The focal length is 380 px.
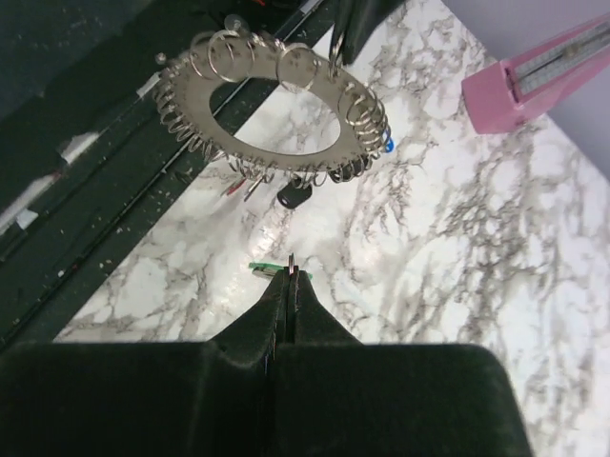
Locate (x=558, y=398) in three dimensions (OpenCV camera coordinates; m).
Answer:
(0.363, 0.244, 0.536)

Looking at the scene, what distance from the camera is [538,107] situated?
1.787 ft

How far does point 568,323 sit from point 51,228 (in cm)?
69.7

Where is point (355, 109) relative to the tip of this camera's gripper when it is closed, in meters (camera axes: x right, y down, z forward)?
(0.032, -0.085, 0.052)

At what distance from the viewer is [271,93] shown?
1.458ft

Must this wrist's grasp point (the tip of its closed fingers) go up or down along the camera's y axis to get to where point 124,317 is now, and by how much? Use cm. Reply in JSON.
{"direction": "down", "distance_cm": 5.8}

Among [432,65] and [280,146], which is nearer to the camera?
[280,146]

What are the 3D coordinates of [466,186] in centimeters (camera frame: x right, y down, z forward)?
(23.3, -6.5, 54.7)

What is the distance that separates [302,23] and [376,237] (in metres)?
0.297

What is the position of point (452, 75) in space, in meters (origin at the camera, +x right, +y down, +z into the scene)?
(0.229, -0.245, 0.587)

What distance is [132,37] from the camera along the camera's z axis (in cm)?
38.5

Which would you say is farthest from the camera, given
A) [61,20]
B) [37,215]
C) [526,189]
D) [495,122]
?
[526,189]

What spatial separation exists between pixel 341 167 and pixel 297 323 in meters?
0.180

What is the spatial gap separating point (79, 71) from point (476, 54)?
58.9 cm

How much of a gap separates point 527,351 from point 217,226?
46.7cm

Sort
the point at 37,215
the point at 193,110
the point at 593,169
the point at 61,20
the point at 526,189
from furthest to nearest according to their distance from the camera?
the point at 593,169 > the point at 526,189 > the point at 61,20 > the point at 37,215 > the point at 193,110

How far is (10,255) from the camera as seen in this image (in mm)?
307

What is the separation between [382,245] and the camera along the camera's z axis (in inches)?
18.23

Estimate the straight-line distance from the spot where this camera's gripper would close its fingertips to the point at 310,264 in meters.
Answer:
0.269

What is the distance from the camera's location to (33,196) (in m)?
0.319

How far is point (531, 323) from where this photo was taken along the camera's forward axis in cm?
54.4

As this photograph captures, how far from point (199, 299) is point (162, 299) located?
34 millimetres

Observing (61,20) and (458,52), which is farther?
(458,52)

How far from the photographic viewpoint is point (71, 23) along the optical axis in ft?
1.190

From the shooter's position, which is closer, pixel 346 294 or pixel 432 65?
pixel 346 294

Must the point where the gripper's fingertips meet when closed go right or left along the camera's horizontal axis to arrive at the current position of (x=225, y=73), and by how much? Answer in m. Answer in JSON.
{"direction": "left", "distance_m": 0.037}

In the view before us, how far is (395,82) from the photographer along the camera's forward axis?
0.532 meters
